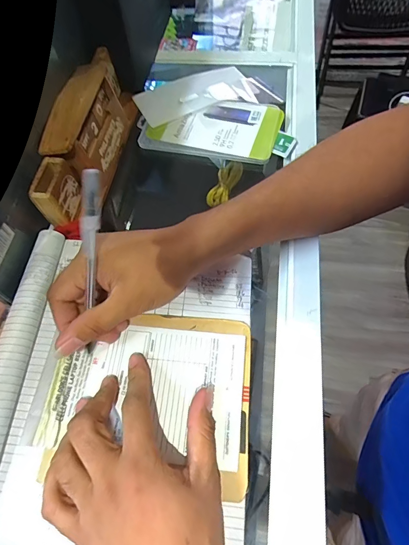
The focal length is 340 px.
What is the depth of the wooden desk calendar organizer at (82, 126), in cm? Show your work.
Edge pixels: (108, 53), (49, 223)
Real size ≈ 20.4 cm
Size in the image = √((108 − 49)² + (223 − 53)²) = 180 px
Depth = focal length × real size ÷ size in the image = 340 × 20.4 ÷ 180 = 38.5 cm
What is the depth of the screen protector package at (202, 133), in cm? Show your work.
Edge pixels: (145, 123), (277, 137)
Real size ≈ 16.9 cm
Size in the image = √((277 − 145)² + (137 − 123)²) = 133 px
Depth = focal length × real size ÷ size in the image = 340 × 16.9 ÷ 133 = 43.2 cm
